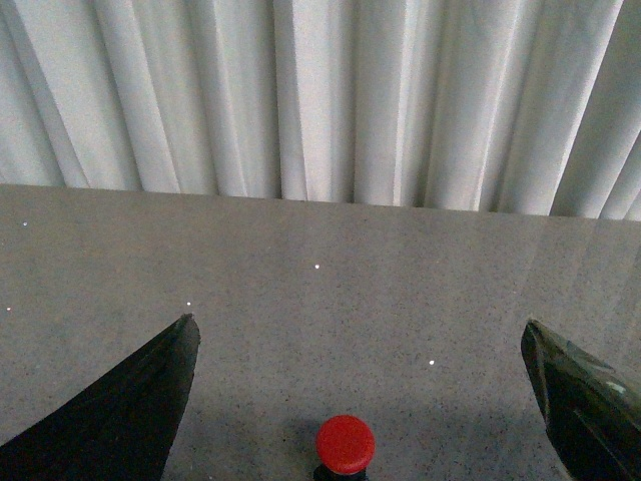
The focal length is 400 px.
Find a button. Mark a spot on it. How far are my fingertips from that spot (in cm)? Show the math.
Where the fingertips would meet: at (355, 330), depth: about 10.2 cm
Button: at (346, 444), depth: about 25.1 cm
Ahead = object depth - fingertip depth = 25.1 - 10.2 = 14.9 cm
Right of the fingertips: about 0.8 cm
Down from the fingertips: about 10.3 cm
Total distance = sqrt(ahead^2 + right^2 + down^2) = sqrt(14.9^2 + 0.8^2 + 10.3^2) = 18.1 cm
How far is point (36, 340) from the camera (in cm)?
43.3
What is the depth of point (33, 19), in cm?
59.8
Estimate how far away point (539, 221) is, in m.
0.637
